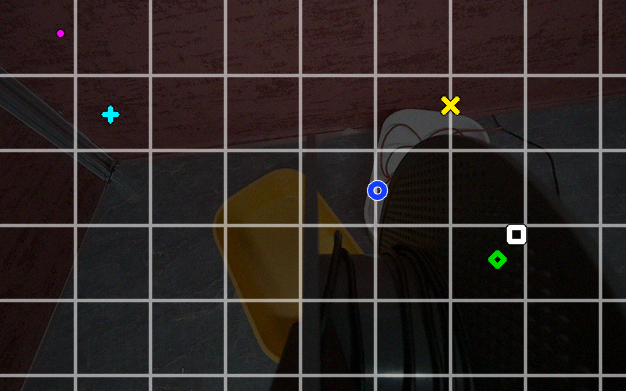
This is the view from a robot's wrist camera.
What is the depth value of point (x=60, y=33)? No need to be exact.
14 in.
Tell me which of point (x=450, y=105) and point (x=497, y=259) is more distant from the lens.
Point (x=450, y=105).
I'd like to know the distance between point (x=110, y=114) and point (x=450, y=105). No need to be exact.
26 in.
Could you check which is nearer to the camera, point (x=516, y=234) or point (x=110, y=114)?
Point (x=516, y=234).
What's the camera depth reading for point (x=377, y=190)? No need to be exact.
17 in.
